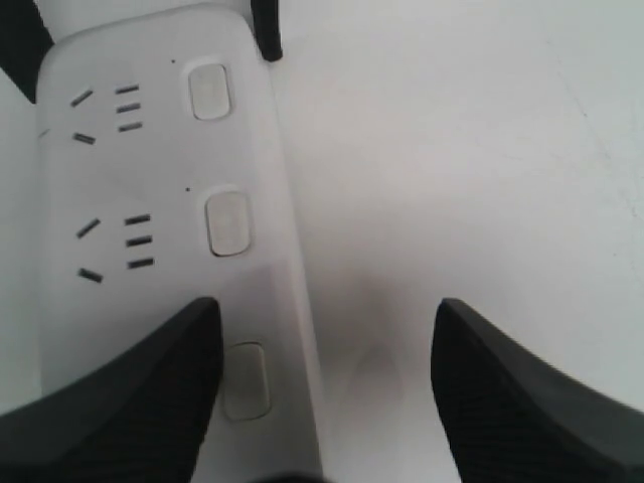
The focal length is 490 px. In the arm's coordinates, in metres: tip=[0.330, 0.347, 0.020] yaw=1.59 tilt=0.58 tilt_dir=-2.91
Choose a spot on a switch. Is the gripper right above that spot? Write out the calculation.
Switch: pixel (244, 380)
Spot straight below the gripper: (337, 352)
Error right in the image ≈ -0.020 m
Error up in the image ≈ -0.006 m
Image right, in the arm's axes = (cos(yaw), sin(yaw)) = (cos(1.59), sin(1.59)) = (-0.019, 1.000)
Image up, in the arm's axes = (-sin(yaw), cos(yaw)) = (-1.000, -0.019)
Move = error right × image right + error up × image up = -0.020 × (-0.019, 1.000) + (-0.006) × (-1.000, -0.019) = (0.006, -0.020) m
Target = tip + move = (0.330, 0.347) + (0.006, -0.020) = (0.336, 0.327) m
Distance to move = √(0.006² + (-0.020)²) = 0.021 m
Lined up (within 0.02 m)? 0.021 ≥ 0.02, so no
